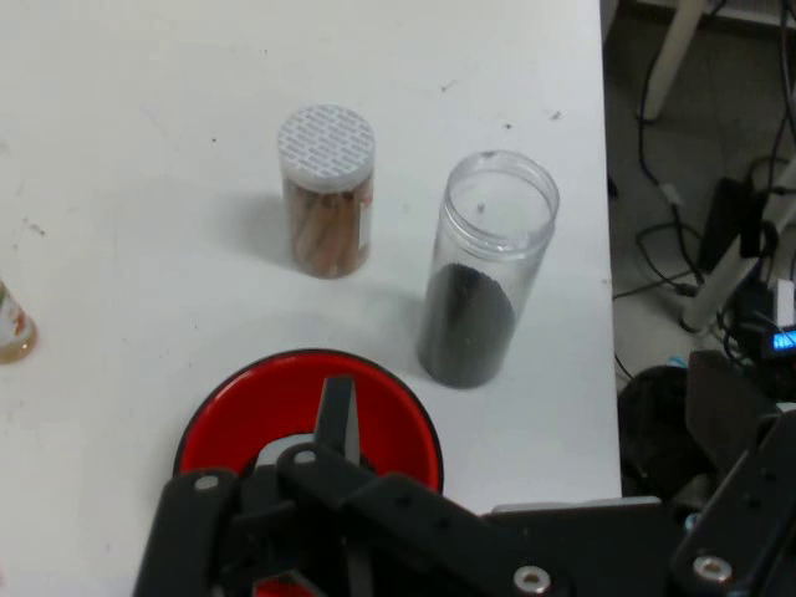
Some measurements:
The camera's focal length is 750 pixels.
The jar @ (499,210) is roughly 0.06 m across.
Seen from the camera, the jar @ (499,210) lies at a depth of 0.40 m.
